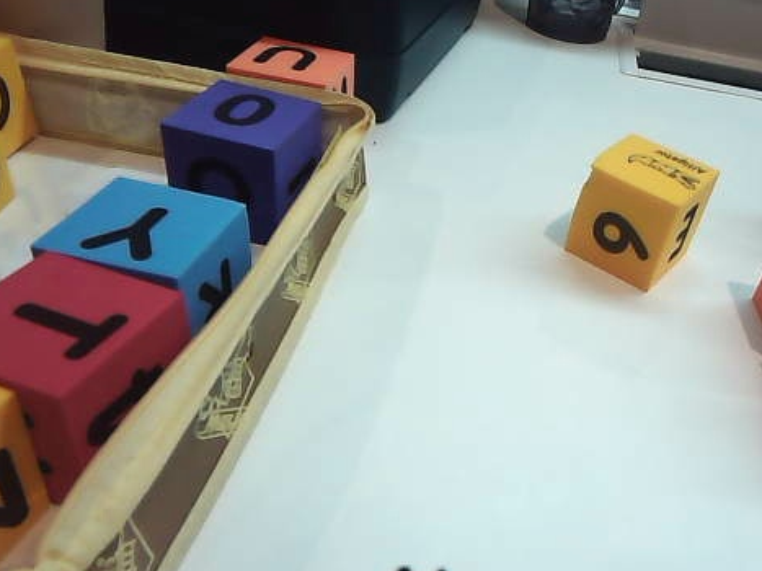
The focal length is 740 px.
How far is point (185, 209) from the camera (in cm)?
26.4
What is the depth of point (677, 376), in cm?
31.5
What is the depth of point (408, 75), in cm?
46.7
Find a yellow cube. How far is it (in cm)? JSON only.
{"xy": [646, 193], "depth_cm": 33.6}
